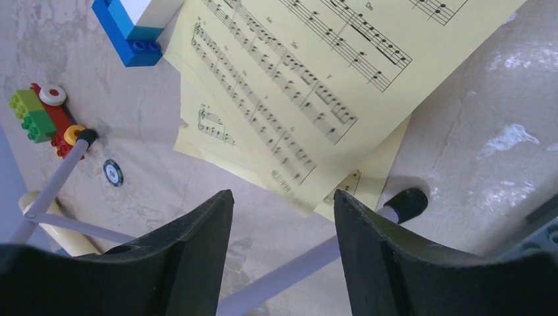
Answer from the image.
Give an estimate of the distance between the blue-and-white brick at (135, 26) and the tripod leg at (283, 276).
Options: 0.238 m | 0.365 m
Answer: 0.238 m
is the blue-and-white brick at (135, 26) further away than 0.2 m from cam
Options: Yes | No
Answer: Yes
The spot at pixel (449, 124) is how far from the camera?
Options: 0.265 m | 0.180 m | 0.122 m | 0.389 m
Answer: 0.180 m
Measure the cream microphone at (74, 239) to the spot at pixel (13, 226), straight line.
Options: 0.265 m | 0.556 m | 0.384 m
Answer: 0.265 m
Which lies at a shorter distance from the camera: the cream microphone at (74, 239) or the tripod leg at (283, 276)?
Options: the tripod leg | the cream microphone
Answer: the tripod leg
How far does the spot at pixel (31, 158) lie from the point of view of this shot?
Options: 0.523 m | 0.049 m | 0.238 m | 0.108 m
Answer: 0.523 m
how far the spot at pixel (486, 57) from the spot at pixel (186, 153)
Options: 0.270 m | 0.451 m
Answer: 0.270 m
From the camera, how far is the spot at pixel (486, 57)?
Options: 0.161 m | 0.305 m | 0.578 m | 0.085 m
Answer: 0.161 m
